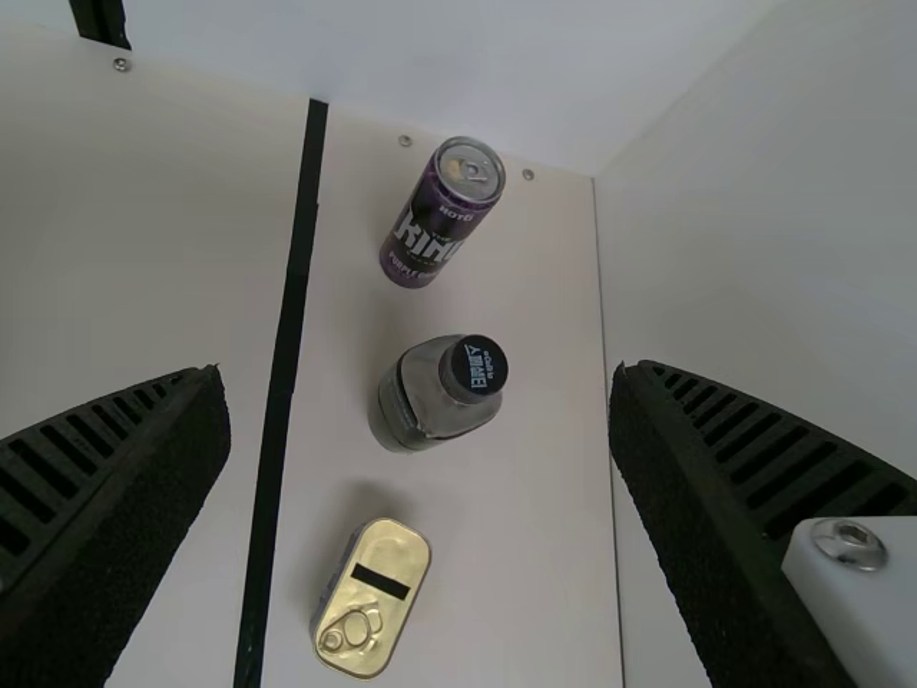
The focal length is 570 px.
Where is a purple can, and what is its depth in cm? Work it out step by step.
Location: (460, 187)
Opposite edges: (411, 196), (470, 231)
Size in the image = sqrt((470 - 411)^2 + (231 - 196)^2) = 69 px
True size: about 5.1 cm
Distance = focal length * true size / size in the image = 570 * 5.1 / 69 = 42.1 cm
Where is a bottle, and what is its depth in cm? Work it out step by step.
Location: (440, 393)
Opposite edges: (420, 344), (456, 436)
Size in the image = sqrt((456 - 420)^2 + (436 - 344)^2) = 99 px
True size: about 6.4 cm
Distance = focal length * true size / size in the image = 570 * 6.4 / 99 = 36.8 cm
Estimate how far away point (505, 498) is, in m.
0.495
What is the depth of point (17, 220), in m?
0.418
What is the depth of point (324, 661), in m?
0.365
